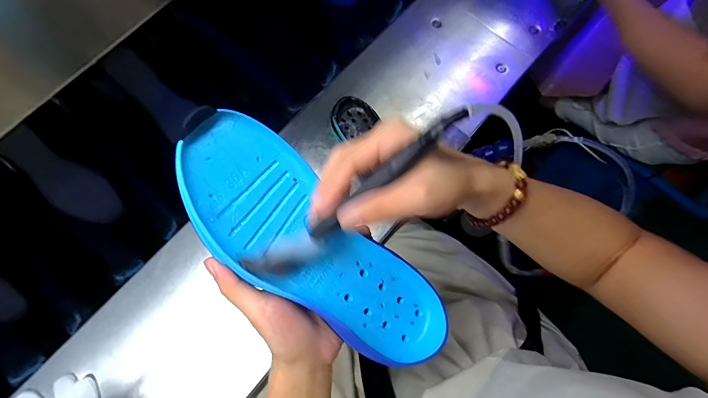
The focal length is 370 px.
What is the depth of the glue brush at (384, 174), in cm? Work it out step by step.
Edges: (249, 271), (469, 114)
Real size across the line of sight ≈ 18.0 cm
Size in the image = sqrt((469 - 249)^2 + (271 - 114)^2) = 270 px
Distance = focal length * real size / size in the image = 370 * 18.0 / 270 = 24.7 cm
